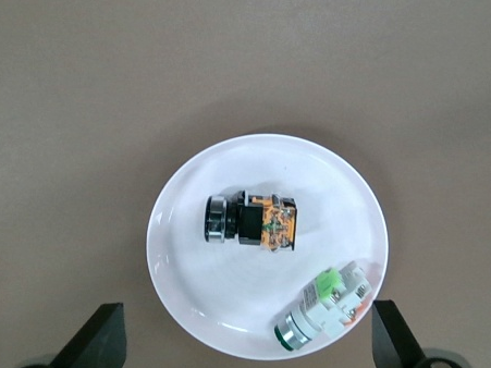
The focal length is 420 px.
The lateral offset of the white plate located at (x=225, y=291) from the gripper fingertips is 2.8cm to the left.
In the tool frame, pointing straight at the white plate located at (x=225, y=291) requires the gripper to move down.
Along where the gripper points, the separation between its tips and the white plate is 17.1cm.
